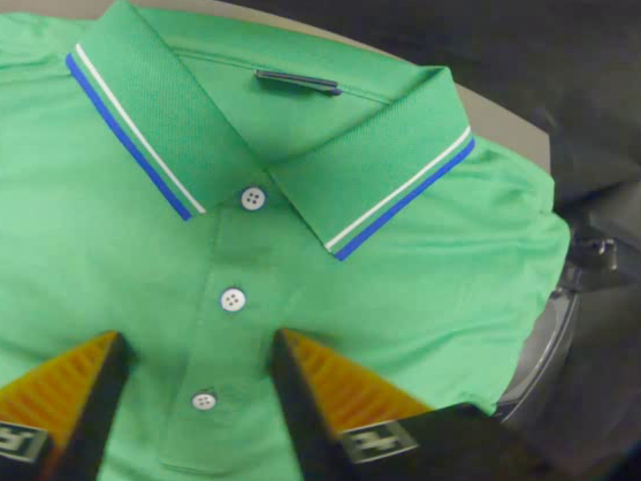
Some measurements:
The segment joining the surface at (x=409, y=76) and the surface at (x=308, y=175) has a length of 7.9 centimeters.
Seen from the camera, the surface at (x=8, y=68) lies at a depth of 9.1 centimeters.
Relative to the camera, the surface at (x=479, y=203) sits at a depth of 17.0 centimeters.
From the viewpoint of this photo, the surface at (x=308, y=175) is 13.4 centimeters away.
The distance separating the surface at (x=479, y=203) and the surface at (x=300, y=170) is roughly 9.5 centimeters.
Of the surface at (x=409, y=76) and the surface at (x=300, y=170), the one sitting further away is the surface at (x=409, y=76).
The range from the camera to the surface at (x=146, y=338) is 11.5 centimeters.
